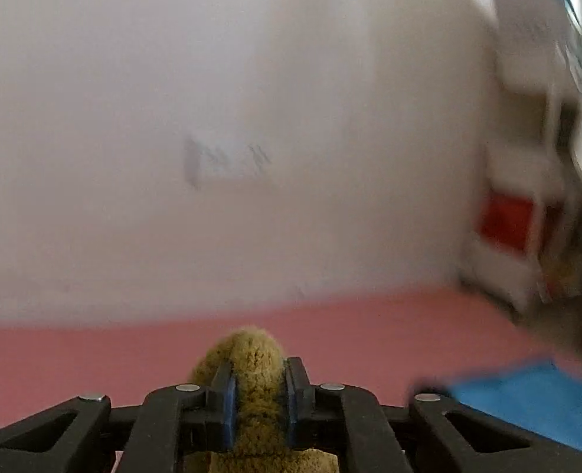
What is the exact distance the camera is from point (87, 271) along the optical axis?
71.7 cm

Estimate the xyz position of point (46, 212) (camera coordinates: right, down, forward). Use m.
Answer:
(-0.403, -0.044, 0.659)

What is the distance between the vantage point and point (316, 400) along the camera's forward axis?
10.6 centimetres

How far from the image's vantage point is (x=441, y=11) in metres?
0.895

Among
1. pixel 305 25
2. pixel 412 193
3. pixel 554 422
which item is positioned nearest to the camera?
pixel 554 422

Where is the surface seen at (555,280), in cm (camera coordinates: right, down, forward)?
(64.7, 9.8, 94.6)

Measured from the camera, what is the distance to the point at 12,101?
58.1 cm

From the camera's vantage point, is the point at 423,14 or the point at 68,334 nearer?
the point at 68,334

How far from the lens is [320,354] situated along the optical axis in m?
0.694

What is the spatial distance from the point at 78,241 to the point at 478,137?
949 mm

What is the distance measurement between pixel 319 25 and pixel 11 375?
791 mm

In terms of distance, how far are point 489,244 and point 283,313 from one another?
23.82 inches

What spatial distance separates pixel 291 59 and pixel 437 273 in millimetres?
653

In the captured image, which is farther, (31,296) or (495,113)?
(495,113)

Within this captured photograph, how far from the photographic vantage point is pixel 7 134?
593mm

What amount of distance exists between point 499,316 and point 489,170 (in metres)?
0.398

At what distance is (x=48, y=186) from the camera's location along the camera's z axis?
2.130 feet

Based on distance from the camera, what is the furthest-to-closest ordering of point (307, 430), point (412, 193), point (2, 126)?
point (412, 193)
point (2, 126)
point (307, 430)

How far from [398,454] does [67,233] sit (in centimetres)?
73.1

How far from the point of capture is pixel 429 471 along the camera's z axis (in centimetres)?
7.6

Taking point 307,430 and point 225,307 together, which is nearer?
point 307,430

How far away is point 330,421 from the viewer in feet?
0.319

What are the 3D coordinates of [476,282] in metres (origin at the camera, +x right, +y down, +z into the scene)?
(0.486, 0.115, 1.089)
